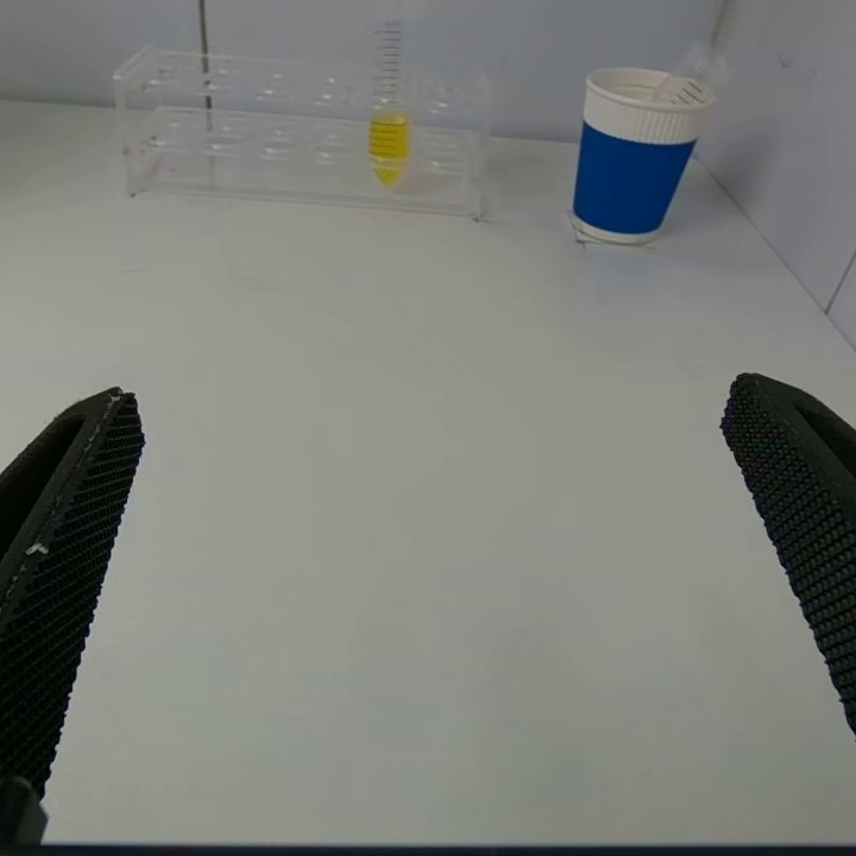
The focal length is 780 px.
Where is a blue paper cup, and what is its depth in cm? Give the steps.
Position in the image: (639, 138)
Opposite edges: (632, 243), (653, 70)
Size in the image = √((653 − 632)² + (243 − 70)²) = 174 px
Physical size ≈ 11.0 cm
Distance from the camera = focal length × physical size ÷ size in the image = 780 × 11.0 ÷ 174 = 49.3 cm
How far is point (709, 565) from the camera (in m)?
0.29
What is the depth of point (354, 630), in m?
0.25
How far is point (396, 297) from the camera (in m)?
0.43
